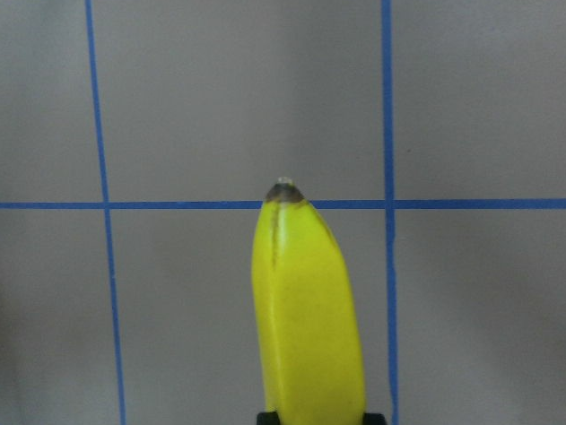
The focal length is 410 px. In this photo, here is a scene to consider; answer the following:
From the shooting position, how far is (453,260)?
0.431m

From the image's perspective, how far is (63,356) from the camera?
2.154ft

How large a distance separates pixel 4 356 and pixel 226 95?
0.601 m

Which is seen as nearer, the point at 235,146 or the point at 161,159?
the point at 235,146

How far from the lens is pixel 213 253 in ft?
1.759

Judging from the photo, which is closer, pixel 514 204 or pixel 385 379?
pixel 514 204

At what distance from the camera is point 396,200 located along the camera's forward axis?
0.446m

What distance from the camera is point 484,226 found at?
417 millimetres

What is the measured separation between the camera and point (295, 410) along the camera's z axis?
0.139 metres

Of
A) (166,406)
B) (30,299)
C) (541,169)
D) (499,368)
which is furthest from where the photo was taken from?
(30,299)

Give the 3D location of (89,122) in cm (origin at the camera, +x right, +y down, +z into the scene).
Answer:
(-27.6, -12.8, 58.9)

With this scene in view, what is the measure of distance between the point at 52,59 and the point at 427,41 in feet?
1.703

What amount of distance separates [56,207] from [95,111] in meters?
0.164

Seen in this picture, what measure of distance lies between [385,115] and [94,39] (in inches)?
16.32

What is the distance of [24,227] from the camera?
0.659m

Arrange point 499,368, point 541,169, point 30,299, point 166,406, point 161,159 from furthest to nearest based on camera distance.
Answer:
point 30,299, point 166,406, point 161,159, point 499,368, point 541,169

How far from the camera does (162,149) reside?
21.59 inches

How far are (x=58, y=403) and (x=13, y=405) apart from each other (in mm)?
113

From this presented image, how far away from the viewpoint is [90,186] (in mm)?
601

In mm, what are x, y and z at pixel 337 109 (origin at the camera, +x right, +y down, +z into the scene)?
(61, -114, 459)

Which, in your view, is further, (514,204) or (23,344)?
(23,344)

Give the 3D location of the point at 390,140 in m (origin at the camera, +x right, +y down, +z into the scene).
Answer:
(0.115, -0.077, 0.442)

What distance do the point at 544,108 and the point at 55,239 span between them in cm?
66.3
